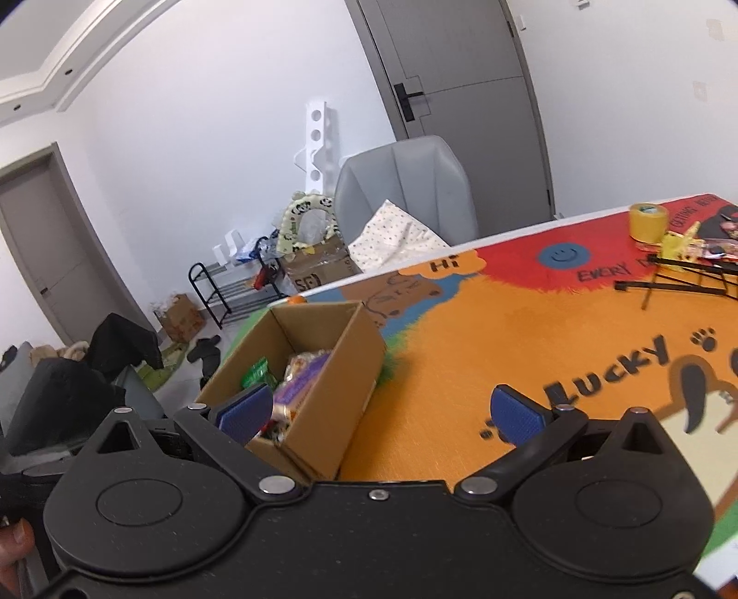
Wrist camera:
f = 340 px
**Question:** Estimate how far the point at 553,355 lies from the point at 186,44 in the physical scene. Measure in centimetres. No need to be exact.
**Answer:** It comes to 249 centimetres.

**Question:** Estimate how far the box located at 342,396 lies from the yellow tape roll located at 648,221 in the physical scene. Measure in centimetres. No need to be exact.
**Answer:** It comes to 56 centimetres.

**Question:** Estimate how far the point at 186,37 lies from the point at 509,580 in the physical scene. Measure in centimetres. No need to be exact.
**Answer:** It comes to 256 centimetres.

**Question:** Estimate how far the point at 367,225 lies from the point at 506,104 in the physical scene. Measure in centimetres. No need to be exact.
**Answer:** It comes to 130 centimetres.

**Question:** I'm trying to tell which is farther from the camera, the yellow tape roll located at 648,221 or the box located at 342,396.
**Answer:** Looks like the yellow tape roll.

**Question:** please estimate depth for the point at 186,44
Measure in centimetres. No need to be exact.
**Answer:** The point at 186,44 sits about 146 centimetres away.

